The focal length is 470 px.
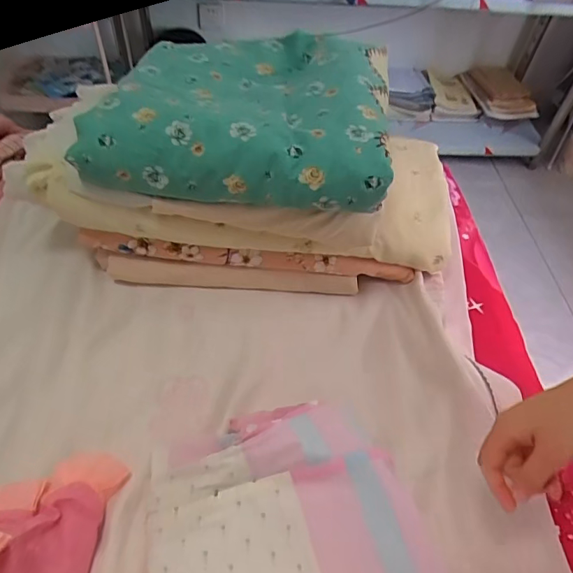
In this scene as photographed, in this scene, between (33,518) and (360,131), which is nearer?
(33,518)

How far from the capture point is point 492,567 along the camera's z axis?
47.3 cm

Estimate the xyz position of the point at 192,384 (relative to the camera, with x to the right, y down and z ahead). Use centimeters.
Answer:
(-12.3, 12.8, 60.8)

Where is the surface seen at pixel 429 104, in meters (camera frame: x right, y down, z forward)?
(0.608, -0.775, 1.981)

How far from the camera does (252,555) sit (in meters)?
0.448

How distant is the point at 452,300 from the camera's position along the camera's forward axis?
692 millimetres

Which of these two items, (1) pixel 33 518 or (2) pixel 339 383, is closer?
(1) pixel 33 518

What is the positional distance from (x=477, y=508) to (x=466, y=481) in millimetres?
28

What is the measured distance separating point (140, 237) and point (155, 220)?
1.82 inches

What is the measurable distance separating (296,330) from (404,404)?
17.2 centimetres

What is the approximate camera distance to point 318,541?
0.457 m

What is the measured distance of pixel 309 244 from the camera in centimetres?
64.9

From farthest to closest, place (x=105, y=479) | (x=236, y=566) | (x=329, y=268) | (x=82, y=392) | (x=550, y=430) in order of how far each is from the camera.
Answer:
(x=329, y=268)
(x=82, y=392)
(x=105, y=479)
(x=236, y=566)
(x=550, y=430)

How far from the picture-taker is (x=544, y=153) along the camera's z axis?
196.0 cm

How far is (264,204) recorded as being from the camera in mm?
564

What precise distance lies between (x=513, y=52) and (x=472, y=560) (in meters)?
2.053

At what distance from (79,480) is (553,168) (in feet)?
6.884

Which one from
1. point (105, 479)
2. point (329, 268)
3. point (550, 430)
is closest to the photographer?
point (550, 430)

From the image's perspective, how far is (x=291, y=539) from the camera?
17.96 inches

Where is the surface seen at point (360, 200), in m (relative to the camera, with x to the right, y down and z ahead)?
(0.086, -0.099, 0.535)

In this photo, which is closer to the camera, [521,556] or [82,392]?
[521,556]

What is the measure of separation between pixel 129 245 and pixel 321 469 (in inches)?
15.71

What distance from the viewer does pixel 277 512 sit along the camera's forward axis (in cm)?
46.7
